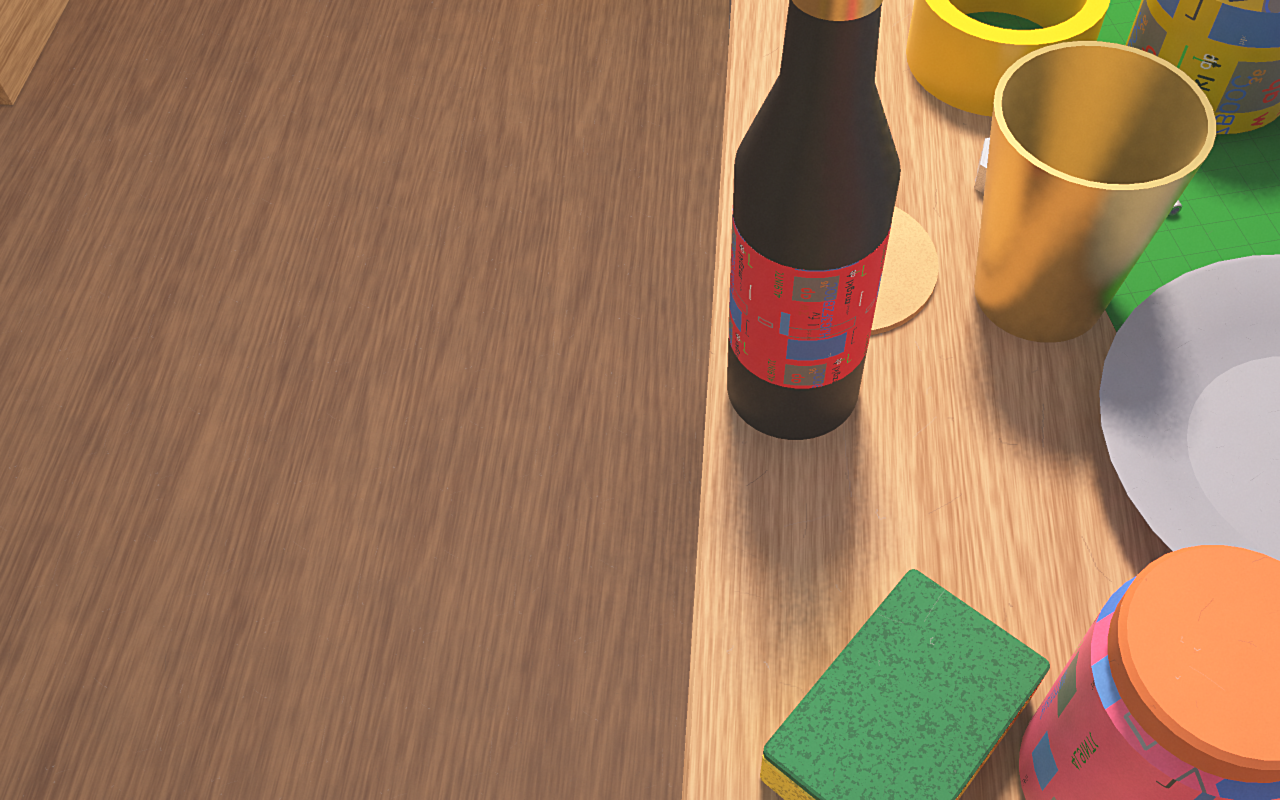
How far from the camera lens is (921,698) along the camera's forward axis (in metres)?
0.439

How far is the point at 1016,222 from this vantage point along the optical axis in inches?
20.01

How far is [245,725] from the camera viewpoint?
1.426 metres

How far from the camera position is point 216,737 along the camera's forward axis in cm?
141.9

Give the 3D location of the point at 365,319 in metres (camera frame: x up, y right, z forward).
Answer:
(0.116, -0.394, 1.762)

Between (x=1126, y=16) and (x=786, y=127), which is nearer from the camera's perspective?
(x=786, y=127)

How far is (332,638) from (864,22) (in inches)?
49.53

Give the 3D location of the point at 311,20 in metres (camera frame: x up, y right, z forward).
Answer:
(0.664, -0.575, 2.146)

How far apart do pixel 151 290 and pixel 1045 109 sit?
61.36 inches

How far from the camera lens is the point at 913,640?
1.483 ft

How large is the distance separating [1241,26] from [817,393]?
278 mm

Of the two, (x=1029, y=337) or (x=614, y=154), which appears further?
(x=614, y=154)

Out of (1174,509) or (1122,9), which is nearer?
(1174,509)

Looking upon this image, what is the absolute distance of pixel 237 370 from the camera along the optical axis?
5.639 feet

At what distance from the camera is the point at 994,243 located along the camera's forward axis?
53.4 centimetres

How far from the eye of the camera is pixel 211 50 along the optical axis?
2.111 m

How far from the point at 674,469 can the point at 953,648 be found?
1153 millimetres
